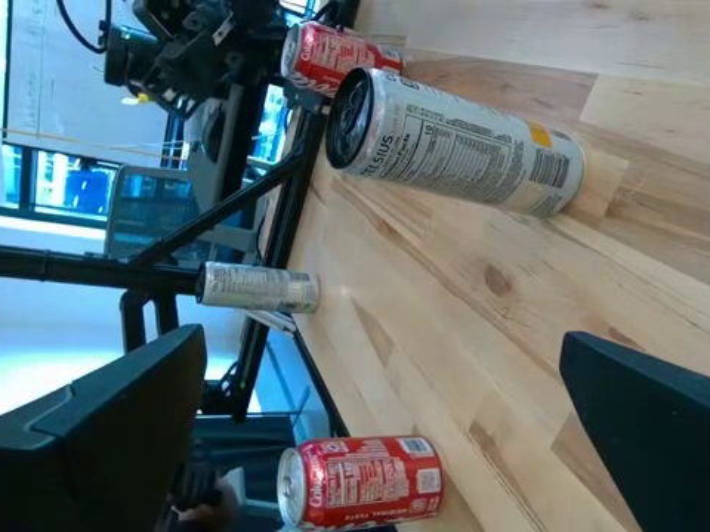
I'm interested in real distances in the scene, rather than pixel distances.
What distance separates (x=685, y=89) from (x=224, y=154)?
3.246 ft

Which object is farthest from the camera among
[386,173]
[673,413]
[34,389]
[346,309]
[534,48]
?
[34,389]

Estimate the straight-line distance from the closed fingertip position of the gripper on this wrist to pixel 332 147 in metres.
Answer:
0.191

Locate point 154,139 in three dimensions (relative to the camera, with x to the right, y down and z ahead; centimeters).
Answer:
(-118.6, -74.8, 279.9)

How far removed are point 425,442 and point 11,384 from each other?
3277 mm

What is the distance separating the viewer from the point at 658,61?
0.270m

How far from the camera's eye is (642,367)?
0.086 meters

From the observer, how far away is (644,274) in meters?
0.263

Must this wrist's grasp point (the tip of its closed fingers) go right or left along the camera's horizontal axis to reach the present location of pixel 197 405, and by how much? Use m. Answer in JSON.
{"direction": "left", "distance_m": 0.042}

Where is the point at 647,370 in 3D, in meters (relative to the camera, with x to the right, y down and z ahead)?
(0.052, 0.018, 0.085)

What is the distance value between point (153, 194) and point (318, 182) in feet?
7.198

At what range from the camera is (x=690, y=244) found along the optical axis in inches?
9.59

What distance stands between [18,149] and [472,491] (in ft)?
10.903

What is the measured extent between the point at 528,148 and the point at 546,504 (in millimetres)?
221

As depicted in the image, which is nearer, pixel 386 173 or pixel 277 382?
pixel 386 173

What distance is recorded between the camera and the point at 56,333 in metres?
3.052

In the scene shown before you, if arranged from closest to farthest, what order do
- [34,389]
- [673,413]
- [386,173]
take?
[673,413] < [386,173] < [34,389]

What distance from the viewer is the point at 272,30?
544 millimetres

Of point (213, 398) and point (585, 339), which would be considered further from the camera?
point (213, 398)

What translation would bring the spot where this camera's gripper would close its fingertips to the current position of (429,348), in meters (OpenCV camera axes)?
(0.058, 0.054, 0.319)

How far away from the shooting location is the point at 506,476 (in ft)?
1.086

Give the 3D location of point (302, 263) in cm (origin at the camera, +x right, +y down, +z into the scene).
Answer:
(-8.2, -0.3, 74.7)

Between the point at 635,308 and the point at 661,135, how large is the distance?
96mm

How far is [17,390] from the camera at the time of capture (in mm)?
2821

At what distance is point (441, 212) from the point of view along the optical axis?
1.431ft

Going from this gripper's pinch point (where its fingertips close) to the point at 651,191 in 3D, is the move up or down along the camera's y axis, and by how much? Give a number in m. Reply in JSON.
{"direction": "up", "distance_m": 0.060}

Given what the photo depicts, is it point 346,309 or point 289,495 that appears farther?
point 346,309
